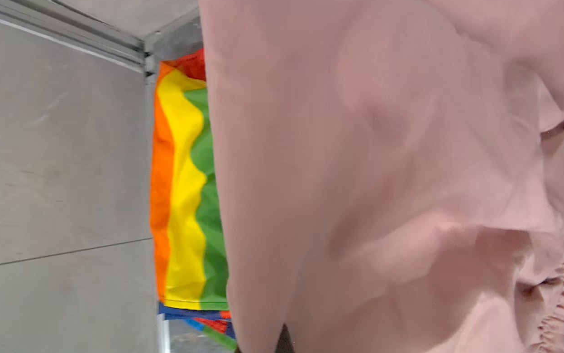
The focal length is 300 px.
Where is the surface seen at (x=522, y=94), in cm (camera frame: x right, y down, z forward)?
(12.2, -3.9, 16.2)

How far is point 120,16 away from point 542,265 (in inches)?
19.76

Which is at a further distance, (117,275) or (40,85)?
(117,275)

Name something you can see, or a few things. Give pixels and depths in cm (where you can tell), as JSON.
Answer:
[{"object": "pink shorts", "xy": [395, 149]}, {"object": "rainbow-striped shorts", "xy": [183, 196], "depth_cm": 33.2}]

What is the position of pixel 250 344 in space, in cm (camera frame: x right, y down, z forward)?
(-0.8, 3.8, 7.3)

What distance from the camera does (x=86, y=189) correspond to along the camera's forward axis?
0.410m

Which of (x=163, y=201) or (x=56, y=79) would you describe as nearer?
(x=163, y=201)

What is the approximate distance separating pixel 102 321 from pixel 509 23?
0.518 m

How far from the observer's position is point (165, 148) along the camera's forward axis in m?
0.354

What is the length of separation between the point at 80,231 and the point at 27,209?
2.65 inches

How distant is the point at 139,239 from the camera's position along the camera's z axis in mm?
473

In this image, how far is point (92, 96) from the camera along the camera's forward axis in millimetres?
429

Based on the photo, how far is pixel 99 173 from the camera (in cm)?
42.9

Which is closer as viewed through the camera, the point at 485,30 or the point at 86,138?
the point at 485,30

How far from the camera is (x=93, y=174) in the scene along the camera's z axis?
0.421 meters

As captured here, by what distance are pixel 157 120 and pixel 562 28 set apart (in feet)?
1.147

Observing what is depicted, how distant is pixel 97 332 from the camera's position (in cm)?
40.5

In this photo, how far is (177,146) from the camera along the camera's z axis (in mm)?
324
